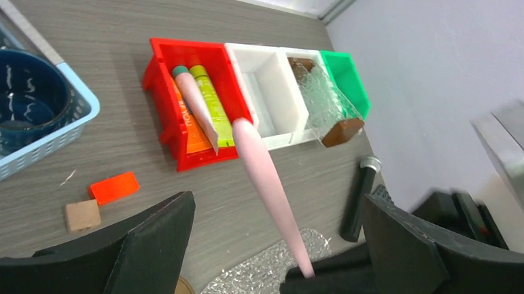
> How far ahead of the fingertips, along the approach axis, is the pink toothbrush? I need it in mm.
about 23mm
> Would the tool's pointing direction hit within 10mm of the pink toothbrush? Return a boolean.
false
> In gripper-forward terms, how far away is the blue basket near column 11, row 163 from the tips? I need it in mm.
about 99mm
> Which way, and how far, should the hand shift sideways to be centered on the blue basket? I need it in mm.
left by 255mm
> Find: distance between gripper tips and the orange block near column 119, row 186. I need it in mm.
about 292mm
